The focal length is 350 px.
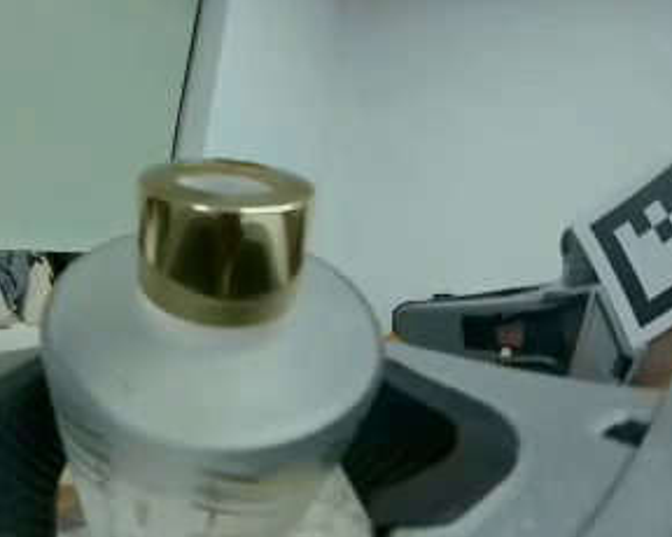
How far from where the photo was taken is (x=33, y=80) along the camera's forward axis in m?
0.810

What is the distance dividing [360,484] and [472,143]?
2.039 meters

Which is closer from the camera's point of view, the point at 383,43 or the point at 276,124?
the point at 276,124

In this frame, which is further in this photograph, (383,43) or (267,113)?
(383,43)

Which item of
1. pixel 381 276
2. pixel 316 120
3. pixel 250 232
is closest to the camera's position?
pixel 250 232

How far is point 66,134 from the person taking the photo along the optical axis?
3.258 feet

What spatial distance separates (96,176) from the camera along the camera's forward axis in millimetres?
1162

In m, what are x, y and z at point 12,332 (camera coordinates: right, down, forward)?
(-1.065, 0.298, 0.900)

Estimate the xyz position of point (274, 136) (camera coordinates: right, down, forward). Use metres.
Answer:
(-0.288, -0.663, 1.698)

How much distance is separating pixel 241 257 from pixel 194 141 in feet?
5.151

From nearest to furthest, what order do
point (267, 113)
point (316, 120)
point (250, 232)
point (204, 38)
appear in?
point (250, 232)
point (204, 38)
point (267, 113)
point (316, 120)

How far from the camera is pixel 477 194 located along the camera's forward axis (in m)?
1.898

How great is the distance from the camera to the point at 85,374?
5.0 cm

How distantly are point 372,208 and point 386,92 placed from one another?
69.8cm

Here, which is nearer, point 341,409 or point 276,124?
point 341,409

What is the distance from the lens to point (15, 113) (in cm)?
79.9

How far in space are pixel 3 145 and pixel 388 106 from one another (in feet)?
6.537

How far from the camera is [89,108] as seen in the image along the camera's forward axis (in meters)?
1.035

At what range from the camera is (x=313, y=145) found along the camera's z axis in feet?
6.520

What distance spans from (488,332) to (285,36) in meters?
1.834

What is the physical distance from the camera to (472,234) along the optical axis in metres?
1.930

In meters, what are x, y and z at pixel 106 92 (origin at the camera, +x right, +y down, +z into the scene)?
(-0.885, -0.692, 1.070)

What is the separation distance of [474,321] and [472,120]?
6.230 feet
